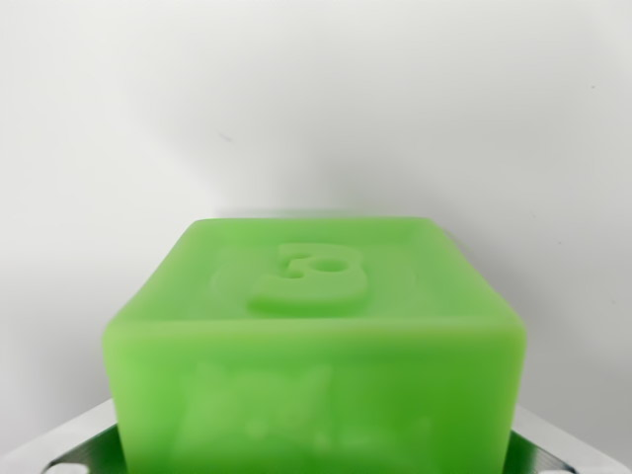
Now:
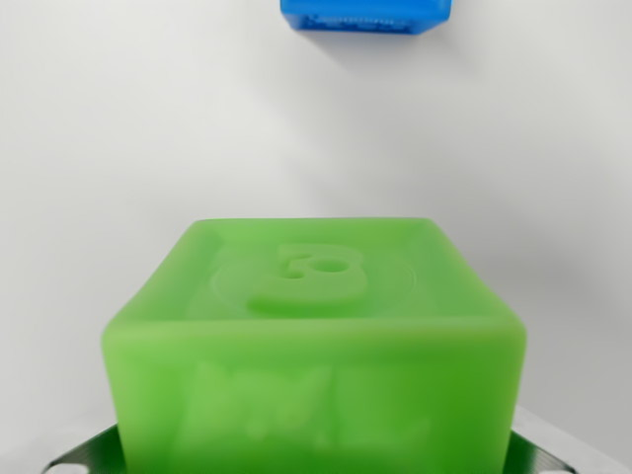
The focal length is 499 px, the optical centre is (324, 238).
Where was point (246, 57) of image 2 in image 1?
out of view
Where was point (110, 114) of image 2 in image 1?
out of view
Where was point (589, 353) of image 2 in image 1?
out of view
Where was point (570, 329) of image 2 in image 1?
out of view
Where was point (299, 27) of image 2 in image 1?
out of view
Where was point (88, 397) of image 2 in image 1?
out of view
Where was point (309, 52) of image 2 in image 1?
out of view
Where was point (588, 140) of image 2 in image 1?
out of view
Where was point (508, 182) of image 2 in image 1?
out of view
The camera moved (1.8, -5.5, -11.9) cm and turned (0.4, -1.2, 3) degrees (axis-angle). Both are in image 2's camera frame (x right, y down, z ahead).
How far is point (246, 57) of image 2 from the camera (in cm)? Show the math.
In image 1: out of view, so can't triangulate
Estimated depth: about 20.9 cm
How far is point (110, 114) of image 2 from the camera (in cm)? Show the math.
In image 1: out of view, so can't triangulate
Estimated depth: about 21.5 cm
